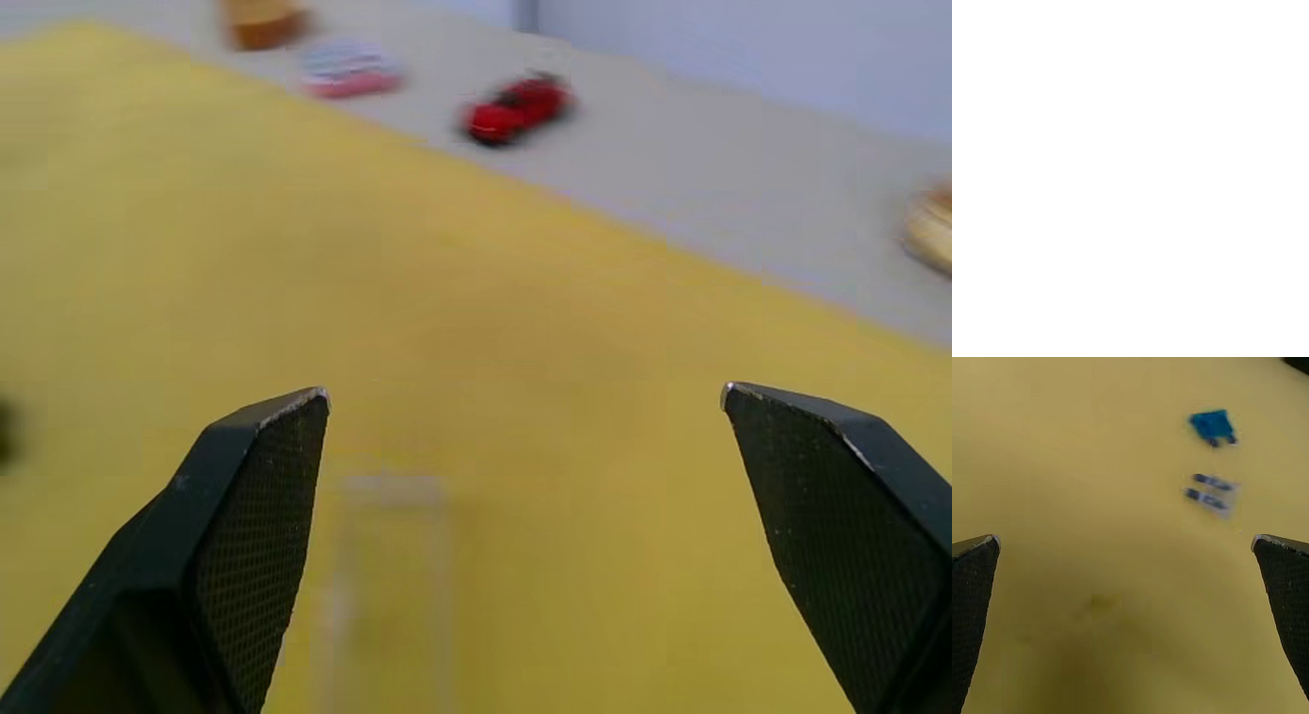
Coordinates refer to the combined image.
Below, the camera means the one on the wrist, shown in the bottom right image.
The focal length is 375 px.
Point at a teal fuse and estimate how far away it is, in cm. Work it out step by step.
Location: (1212, 425)
Opposite edges: (1196, 431), (1232, 425)
Span in pixels = √((1232 - 1196)² + (431 - 425)²) = 36 px
Actual span ≈ 1.7 cm
Depth = focal length · actual span / span in pixels = 375 · 1.7 / 36 = 17.7 cm
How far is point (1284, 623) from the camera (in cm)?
8.9
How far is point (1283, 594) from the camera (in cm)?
8.9
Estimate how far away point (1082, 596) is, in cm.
11.3
